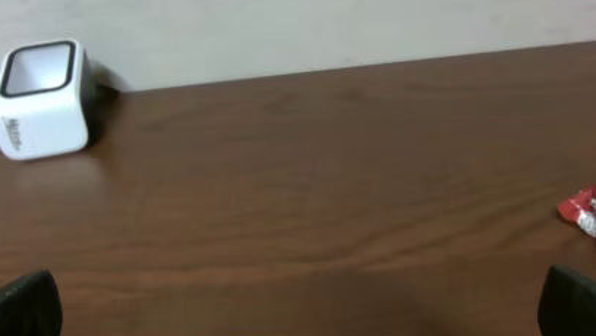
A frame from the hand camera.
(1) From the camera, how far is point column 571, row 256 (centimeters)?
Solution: Roughly 32.3 centimeters
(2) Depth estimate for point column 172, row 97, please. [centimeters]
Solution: Roughly 59.6 centimeters
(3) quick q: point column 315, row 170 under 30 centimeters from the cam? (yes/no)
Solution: No
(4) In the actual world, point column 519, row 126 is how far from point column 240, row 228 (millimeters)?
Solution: Roughly 287 millimeters
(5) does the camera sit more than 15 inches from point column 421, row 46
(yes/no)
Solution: Yes
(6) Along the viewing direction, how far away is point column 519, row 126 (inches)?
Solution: Roughly 18.2 inches
